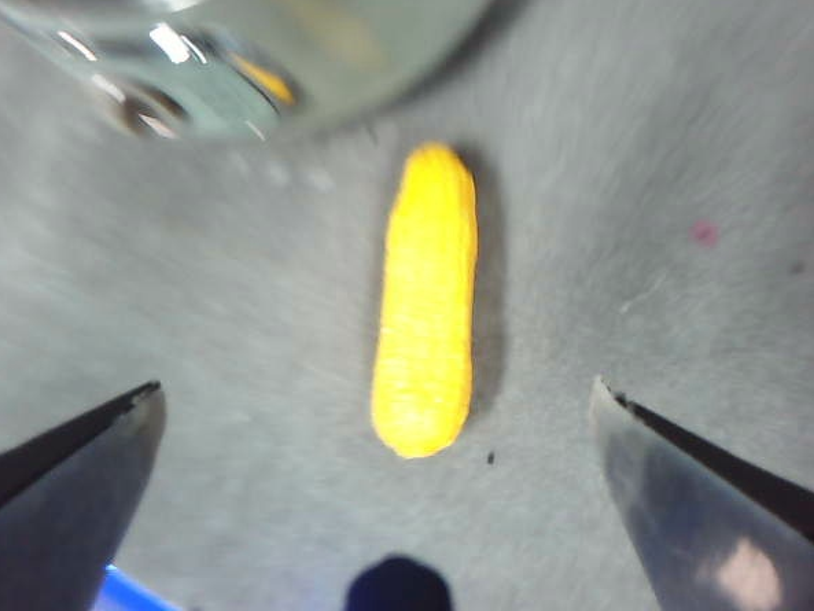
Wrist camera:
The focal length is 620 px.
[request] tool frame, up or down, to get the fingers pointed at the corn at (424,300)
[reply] down
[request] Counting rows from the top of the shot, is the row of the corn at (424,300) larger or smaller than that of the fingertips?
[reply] smaller
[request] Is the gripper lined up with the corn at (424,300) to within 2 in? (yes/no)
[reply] yes
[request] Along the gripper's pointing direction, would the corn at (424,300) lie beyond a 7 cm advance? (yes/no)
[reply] yes
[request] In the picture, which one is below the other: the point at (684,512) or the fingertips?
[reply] the point at (684,512)
